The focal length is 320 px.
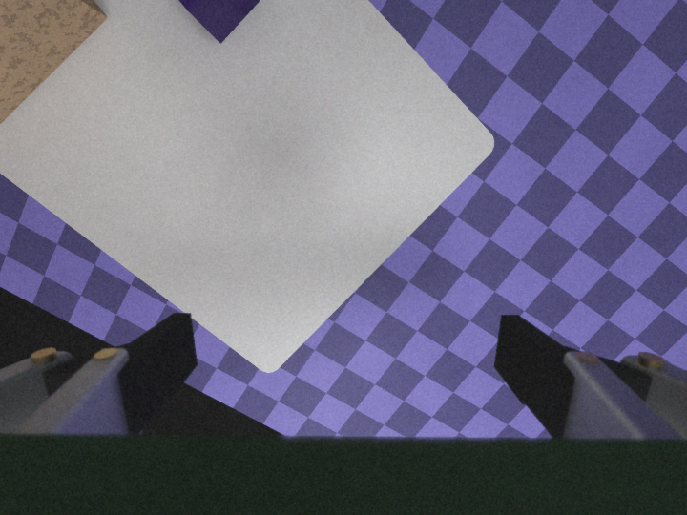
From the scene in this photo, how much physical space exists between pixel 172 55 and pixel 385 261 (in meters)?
0.198

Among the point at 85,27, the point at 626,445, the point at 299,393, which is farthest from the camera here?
the point at 299,393

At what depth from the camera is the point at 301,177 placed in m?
0.226

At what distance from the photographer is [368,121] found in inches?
8.48

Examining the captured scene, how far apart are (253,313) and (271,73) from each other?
0.564 ft

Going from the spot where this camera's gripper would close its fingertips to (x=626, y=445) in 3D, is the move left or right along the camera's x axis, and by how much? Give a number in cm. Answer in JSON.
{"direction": "right", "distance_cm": 3.2}

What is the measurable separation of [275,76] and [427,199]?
132 millimetres

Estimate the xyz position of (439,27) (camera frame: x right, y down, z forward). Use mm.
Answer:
(60, -145, 201)

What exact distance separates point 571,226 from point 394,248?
0.129 metres

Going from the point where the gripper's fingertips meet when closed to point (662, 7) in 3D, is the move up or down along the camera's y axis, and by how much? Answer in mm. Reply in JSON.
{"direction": "up", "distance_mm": 182}

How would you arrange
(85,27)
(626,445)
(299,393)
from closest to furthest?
(626,445)
(85,27)
(299,393)

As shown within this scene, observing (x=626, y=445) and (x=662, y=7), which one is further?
(x=662, y=7)

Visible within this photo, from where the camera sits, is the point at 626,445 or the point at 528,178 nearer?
the point at 626,445

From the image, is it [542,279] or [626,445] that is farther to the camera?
[542,279]

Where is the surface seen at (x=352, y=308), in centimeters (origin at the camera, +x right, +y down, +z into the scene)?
(0.7, 4.0, 25.2)

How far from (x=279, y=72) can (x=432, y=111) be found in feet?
0.341

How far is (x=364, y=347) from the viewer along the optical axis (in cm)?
26.1

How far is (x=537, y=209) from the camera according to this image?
0.755ft

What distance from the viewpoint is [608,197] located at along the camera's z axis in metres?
0.227

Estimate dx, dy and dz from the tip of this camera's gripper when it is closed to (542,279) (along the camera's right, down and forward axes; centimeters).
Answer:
(15.1, -1.1, 13.5)

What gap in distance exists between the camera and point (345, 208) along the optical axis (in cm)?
23.1

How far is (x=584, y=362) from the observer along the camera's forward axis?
74 mm

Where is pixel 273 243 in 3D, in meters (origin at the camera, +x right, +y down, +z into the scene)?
(-0.052, -0.010, 0.239)

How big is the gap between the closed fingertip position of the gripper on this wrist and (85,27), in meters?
0.248

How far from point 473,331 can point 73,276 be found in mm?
316

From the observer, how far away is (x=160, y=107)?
0.704ft

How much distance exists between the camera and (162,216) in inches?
9.21
